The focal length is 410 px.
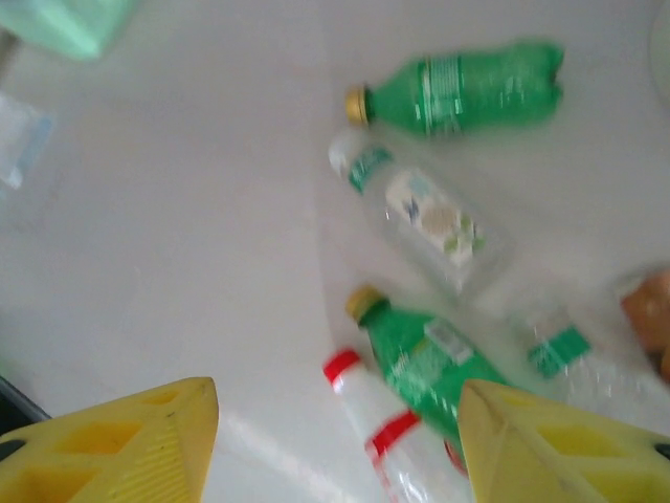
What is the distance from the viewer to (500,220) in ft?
1.049

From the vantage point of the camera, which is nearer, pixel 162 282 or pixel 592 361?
pixel 592 361

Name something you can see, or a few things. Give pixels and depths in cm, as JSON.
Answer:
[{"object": "red-capped bottle", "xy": [382, 435], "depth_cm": 26.7}, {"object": "green bottle", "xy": [429, 362], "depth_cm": 25.6}]

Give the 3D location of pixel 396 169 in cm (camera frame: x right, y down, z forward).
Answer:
(4.6, -6.0, 30.1)

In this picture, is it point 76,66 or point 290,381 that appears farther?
point 76,66

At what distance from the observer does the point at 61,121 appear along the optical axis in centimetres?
49.6

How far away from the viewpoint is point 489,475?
0.257ft

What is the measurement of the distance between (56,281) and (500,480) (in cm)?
49.2

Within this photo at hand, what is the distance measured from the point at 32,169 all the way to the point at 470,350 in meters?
0.529

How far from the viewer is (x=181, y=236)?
0.404 metres

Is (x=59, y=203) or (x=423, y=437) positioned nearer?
(x=423, y=437)

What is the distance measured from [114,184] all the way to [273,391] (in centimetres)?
28.7

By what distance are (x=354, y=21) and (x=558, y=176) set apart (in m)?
0.245

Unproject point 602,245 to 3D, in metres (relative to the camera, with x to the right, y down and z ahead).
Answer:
(0.195, -0.004, 0.295)

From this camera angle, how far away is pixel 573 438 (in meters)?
0.072

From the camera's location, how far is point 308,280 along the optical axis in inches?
13.98

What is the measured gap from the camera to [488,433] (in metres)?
0.079

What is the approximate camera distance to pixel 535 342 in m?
0.263
